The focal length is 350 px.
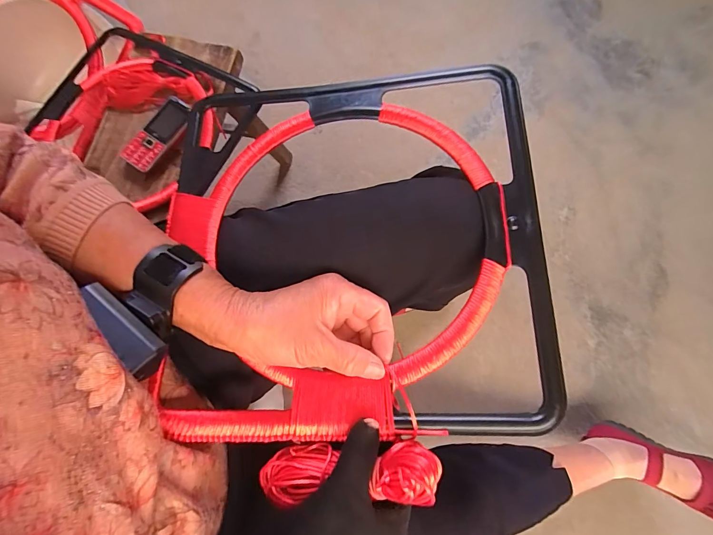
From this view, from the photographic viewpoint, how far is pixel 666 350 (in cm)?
77.3

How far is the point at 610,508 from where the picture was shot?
698 mm

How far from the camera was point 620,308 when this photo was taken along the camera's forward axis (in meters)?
0.80

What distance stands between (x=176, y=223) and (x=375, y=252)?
0.19 m

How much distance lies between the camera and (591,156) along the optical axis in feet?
2.92

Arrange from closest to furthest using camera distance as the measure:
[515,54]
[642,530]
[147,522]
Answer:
[147,522], [642,530], [515,54]

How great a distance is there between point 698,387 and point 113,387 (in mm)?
1049

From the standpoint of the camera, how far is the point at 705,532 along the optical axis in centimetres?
68.5

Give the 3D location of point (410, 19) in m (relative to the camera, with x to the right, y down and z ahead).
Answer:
(0.166, -0.770, 1.104)

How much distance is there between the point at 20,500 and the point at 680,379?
41.31 inches

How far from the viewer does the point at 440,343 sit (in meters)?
0.28

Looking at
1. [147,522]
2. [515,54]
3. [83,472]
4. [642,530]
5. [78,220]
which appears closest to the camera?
[83,472]

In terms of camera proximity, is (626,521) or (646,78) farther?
(646,78)

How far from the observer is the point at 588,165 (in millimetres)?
884

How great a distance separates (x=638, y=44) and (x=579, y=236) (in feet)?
1.92

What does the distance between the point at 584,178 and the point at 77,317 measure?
101.5 cm

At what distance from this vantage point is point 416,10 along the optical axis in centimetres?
109.1

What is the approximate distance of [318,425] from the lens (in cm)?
27.2

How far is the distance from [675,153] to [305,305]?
1.07m

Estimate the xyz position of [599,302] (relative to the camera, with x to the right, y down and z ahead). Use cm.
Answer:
(55.5, 8.1, 81.0)

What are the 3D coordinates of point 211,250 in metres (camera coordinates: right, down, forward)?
(-0.134, -0.016, 0.328)

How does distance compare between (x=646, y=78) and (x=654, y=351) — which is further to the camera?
(x=646, y=78)

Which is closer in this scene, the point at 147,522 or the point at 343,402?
the point at 147,522
